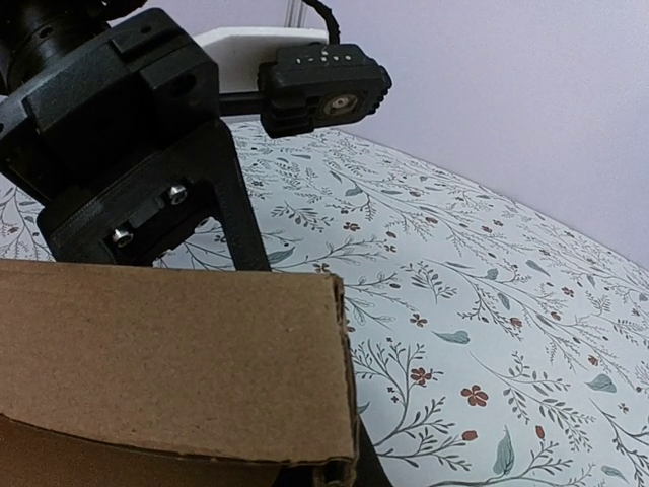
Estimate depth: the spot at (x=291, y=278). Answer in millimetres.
about 80 millimetres
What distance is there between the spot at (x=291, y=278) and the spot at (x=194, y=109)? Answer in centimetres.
about 5.4 centimetres
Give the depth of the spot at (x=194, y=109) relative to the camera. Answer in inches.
about 3.4 inches
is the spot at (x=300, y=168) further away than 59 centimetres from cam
nope
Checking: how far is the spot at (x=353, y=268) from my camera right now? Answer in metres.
about 0.273 metres
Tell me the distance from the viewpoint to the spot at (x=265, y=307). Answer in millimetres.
about 74 millimetres
